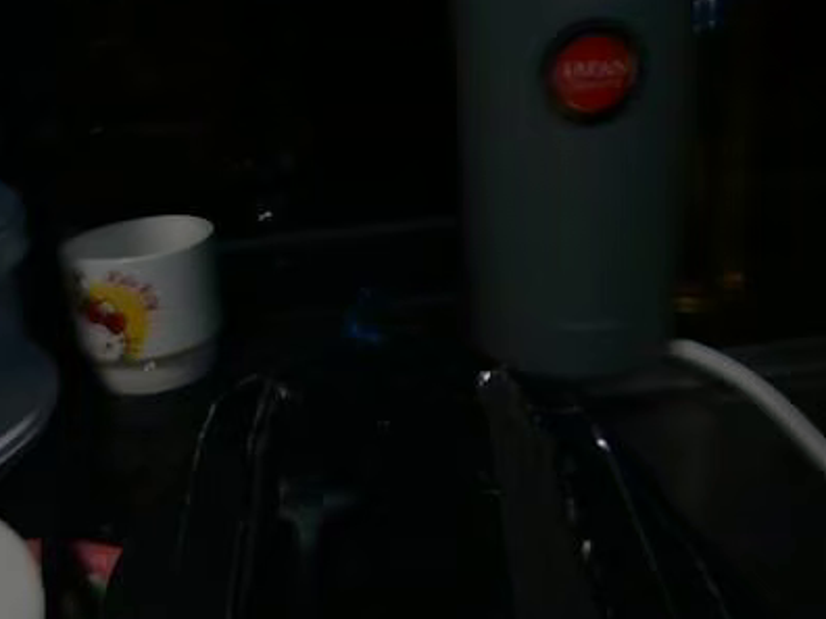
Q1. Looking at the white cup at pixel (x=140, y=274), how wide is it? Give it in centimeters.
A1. 7.7 cm.

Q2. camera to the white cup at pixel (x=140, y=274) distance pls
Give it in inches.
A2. 17.5 in.

